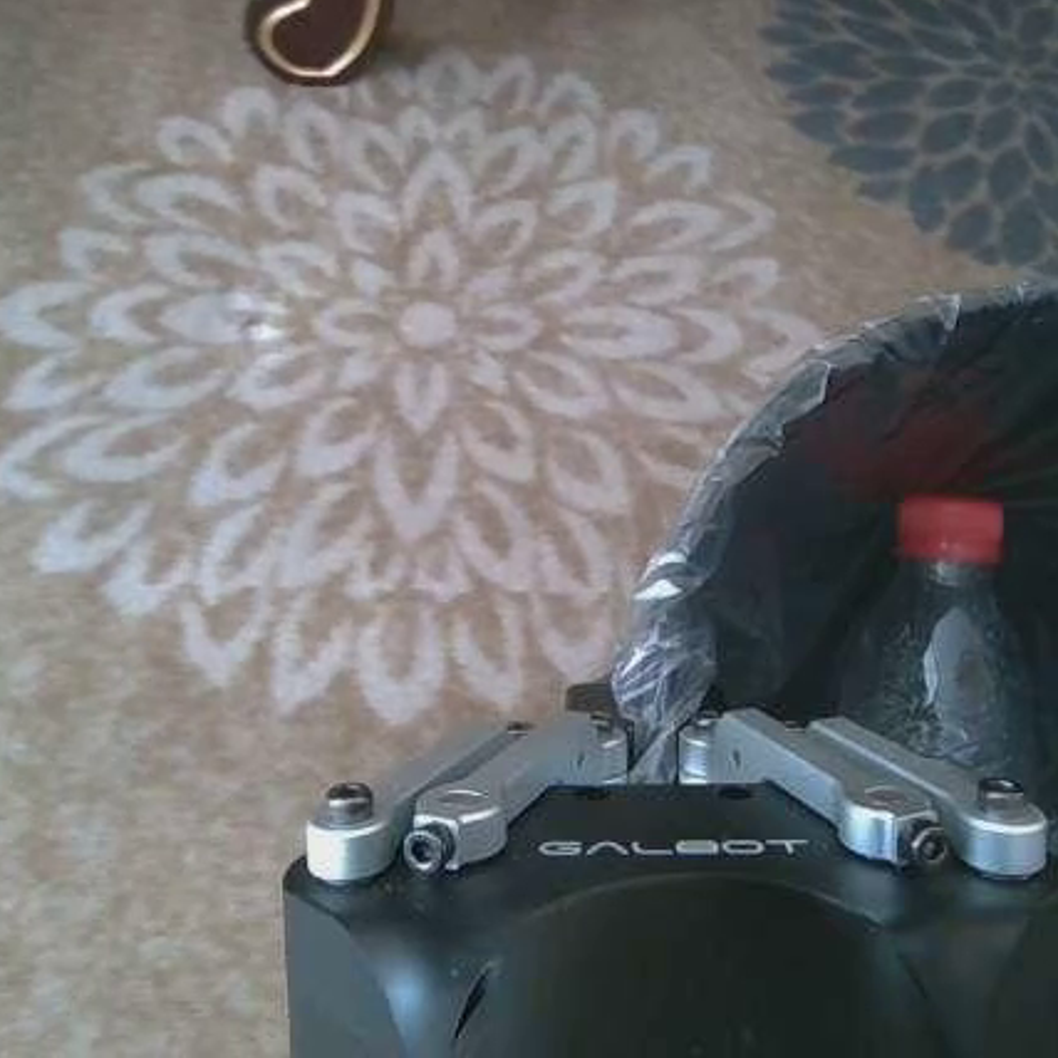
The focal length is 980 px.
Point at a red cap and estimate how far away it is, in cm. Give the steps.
Pixel: (942, 526)
Edge pixels: (900, 526), (1001, 533)
Span in pixels = √((1001 - 900)² + (533 - 526)²) = 101 px
True span ≈ 2.5 cm
Depth = focal length · true span / span in pixels = 980 · 2.5 / 101 = 24.3 cm
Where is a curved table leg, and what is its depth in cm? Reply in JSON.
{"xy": [320, 6], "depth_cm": 57.8}
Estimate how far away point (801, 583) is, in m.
0.234
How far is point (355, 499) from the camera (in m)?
0.496
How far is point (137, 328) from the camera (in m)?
0.527
